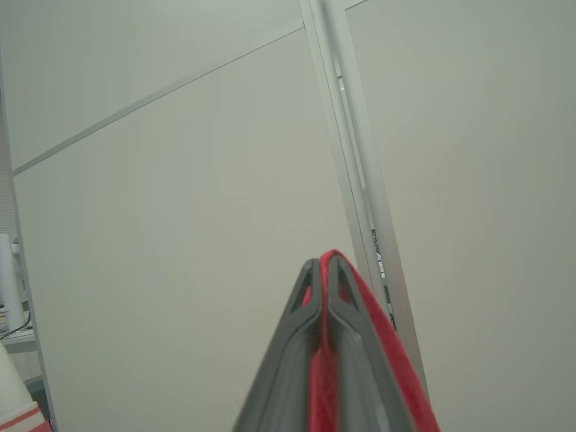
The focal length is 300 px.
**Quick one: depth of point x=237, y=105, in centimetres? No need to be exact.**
57

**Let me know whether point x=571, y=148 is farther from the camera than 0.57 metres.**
No.

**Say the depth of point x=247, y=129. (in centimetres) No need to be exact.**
56

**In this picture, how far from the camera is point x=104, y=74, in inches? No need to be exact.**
28

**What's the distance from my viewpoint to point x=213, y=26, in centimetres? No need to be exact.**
58

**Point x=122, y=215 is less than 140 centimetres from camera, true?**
Yes.

